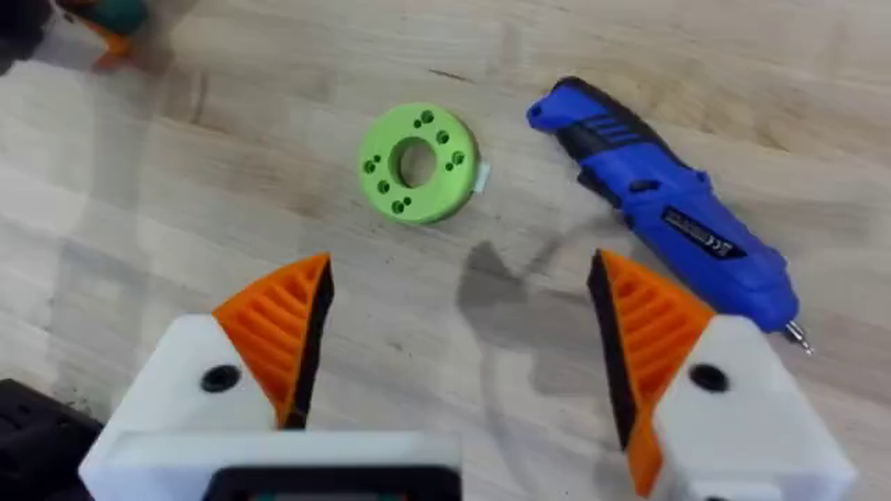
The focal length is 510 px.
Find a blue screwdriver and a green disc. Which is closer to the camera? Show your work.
Blue screwdriver: pixel (721, 262), depth: about 29.8 cm
Green disc: pixel (415, 123), depth: about 37.5 cm
Comparison: 29.8 < 37.5
Closer to the camera: blue screwdriver
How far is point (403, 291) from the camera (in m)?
0.397
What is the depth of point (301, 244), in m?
0.420
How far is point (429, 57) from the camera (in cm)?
39.2
